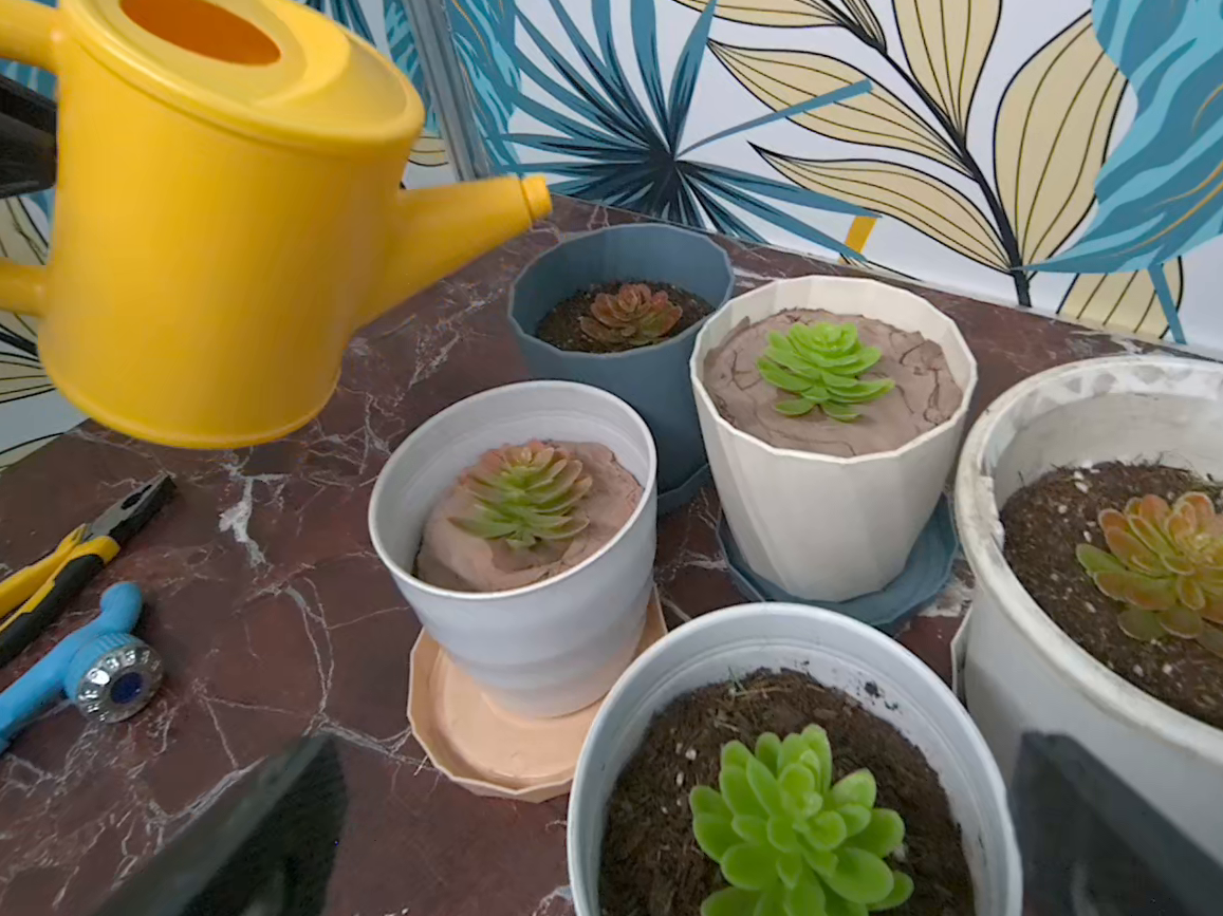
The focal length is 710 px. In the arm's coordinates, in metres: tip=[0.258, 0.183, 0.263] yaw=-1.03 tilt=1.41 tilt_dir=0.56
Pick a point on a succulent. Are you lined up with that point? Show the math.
Succulent: pixel (525, 491)
Spot straight below the gripper: below the picture
Gap right in the picture ~ -0.083 m
Gap up in the picture ~ 0.184 m
Picture right, in the arm's axes = (cos(yaw), sin(yaw)) = (cos(-1.03), sin(-1.03)) = (0.515, -0.857)
Picture up, in the arm's axes = (-sin(yaw), cos(yaw)) = (0.857, 0.515)
Move = gap right * picture right + gap up * picture up = -0.083 * (0.515, -0.857) + 0.184 * (0.857, 0.515) = (0.115, 0.166) m
Goal = tip + move = (0.258, 0.183) + (0.115, 0.166) = (0.373, 0.349) m
Length of the move = sqrt(0.115**2 + 0.166**2) = 0.202 m
Lined up (within 0.02 m)? 0.202 >= 0.02, so no
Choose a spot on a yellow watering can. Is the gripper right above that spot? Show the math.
Yellow watering can: pixel (203, 211)
Spot straight below the gripper: below the picture
Gap right in the picture ~ -0.132 m
Gap up in the picture ~ 0.136 m
Picture right, in the arm's axes = (cos(yaw), sin(yaw)) = (cos(-1.03), sin(-1.03)) = (0.515, -0.857)
Picture up, in the arm's axes = (-sin(yaw), cos(yaw)) = (0.857, 0.515)
Move = gap right * picture right + gap up * picture up = -0.132 * (0.515, -0.857) + 0.136 * (0.857, 0.515) = (0.049, 0.183) m
Goal = tip + move = (0.258, 0.183) + (0.049, 0.183) = (0.307, 0.366) m
Length of the move = sqrt(0.049**2 + 0.183**2) = 0.189 m
Lined up (within 0.02 m)? 0.189 >= 0.02, so no
